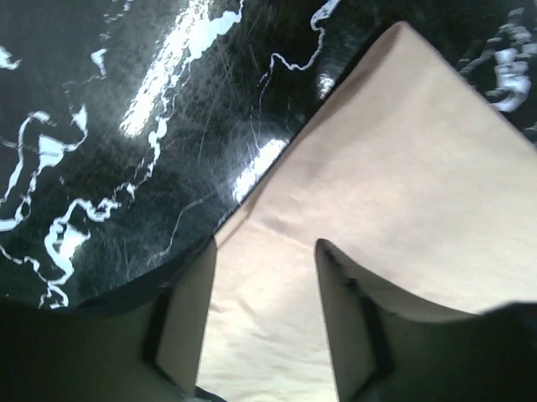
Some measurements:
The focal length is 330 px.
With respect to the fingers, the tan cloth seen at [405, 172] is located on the right.
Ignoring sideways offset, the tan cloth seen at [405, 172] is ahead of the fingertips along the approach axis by 5.2 cm.
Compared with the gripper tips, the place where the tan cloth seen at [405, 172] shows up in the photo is higher.
